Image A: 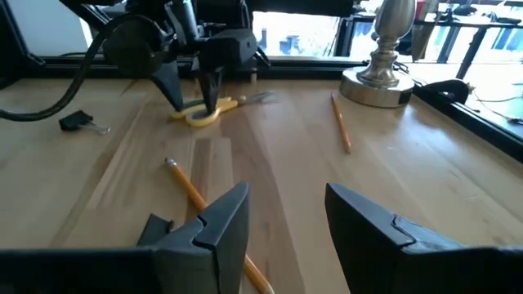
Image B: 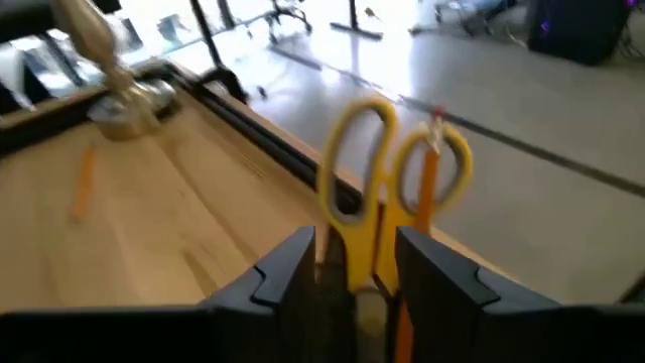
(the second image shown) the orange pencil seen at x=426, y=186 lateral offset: 3.8 cm right
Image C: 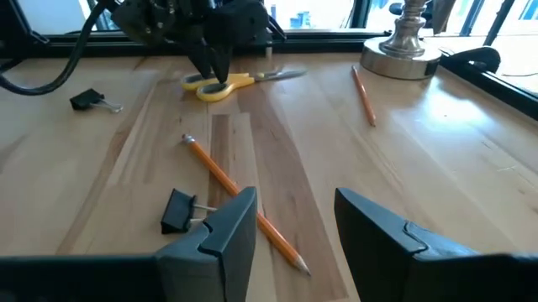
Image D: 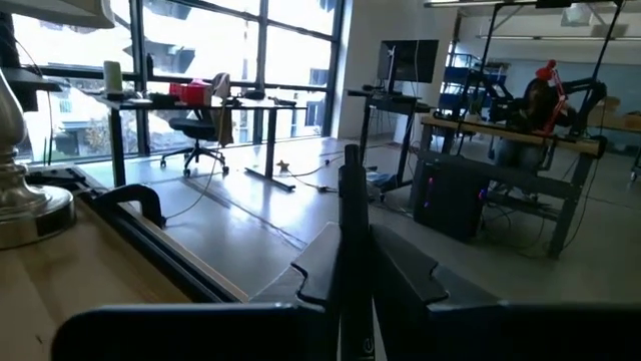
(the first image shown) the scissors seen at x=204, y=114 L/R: left
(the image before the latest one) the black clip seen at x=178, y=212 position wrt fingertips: 8.0 cm left / 5.6 cm down / 7.3 cm forward
